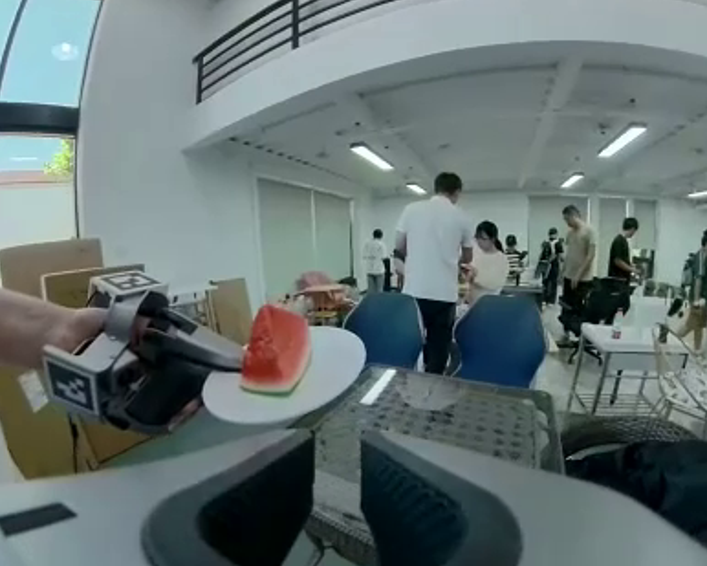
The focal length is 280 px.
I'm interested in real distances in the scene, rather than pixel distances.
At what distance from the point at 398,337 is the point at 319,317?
3.270m

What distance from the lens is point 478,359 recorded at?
4.108ft

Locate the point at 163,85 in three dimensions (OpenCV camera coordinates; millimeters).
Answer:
(-2120, -2313, 2453)

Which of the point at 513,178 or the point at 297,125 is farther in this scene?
the point at 513,178

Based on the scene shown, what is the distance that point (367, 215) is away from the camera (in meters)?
6.300

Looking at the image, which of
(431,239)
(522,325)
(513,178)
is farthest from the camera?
(513,178)

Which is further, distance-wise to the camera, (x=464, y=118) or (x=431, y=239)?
(x=464, y=118)

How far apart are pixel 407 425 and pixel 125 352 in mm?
672

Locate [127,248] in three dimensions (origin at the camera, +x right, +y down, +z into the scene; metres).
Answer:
(-2.327, -0.403, 2.390)

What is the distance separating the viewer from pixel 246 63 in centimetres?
247.1

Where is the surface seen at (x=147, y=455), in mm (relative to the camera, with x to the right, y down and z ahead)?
(-1116, 915, 1118)

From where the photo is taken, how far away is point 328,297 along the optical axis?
4.591 m

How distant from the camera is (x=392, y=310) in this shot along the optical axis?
4.729 ft

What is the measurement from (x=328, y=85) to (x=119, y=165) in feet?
7.265

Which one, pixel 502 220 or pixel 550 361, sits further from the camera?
pixel 502 220

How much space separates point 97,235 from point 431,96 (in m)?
3.541

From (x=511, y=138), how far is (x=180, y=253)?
444.7 centimetres

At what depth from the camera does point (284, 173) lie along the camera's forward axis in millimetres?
4340

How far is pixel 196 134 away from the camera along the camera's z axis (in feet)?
8.838

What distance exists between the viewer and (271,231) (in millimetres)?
4276

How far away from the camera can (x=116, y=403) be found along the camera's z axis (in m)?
0.180

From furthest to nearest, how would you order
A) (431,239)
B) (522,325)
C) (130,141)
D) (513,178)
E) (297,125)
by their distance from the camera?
1. (513,178)
2. (297,125)
3. (130,141)
4. (431,239)
5. (522,325)

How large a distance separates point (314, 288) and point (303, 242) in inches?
36.21
